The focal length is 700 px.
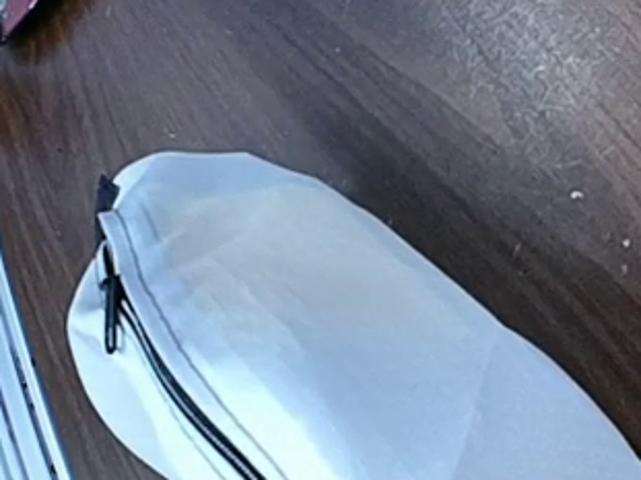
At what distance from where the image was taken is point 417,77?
0.247m

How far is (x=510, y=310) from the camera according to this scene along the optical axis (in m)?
0.210

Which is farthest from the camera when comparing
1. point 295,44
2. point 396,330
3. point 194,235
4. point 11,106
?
point 11,106

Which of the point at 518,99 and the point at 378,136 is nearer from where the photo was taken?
the point at 518,99

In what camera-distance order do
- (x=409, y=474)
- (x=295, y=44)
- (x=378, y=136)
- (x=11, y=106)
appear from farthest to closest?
(x=11, y=106), (x=295, y=44), (x=378, y=136), (x=409, y=474)

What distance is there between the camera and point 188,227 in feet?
0.600

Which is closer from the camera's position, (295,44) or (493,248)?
(493,248)

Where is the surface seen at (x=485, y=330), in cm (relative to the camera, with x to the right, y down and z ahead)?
(3.6, 1.9, 14.8)

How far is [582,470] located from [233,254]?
0.307 feet

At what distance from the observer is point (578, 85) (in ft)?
0.686

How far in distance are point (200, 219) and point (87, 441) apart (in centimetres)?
20.2

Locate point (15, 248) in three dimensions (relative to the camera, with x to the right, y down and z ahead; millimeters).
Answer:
(-192, 2, 413)

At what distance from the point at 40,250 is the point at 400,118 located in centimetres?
24.6

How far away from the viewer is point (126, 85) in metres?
0.363

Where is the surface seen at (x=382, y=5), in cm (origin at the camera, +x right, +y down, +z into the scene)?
(2.4, -9.2, 26.4)

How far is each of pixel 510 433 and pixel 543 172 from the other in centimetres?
11.0

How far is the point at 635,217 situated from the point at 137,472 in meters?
0.240

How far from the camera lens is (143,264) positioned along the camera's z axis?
174mm

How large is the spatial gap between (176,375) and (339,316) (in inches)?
1.43

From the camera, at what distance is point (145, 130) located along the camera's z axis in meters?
0.345

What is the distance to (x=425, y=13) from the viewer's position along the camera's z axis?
25.1cm

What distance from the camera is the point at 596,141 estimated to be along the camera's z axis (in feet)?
0.663

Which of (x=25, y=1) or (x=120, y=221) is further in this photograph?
(x=25, y=1)
